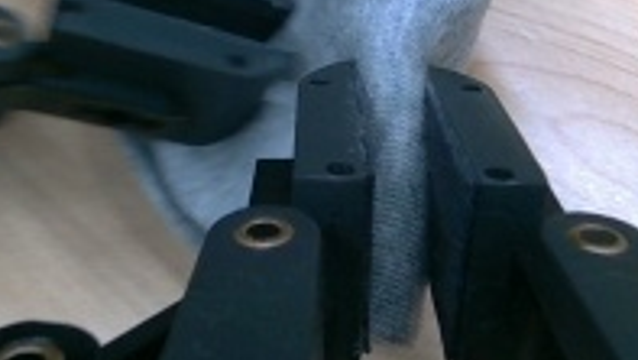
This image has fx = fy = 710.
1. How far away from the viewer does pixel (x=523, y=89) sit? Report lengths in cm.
14.2
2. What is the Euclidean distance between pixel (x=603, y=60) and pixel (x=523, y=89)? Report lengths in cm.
1.8
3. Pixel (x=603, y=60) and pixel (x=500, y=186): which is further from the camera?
pixel (x=603, y=60)
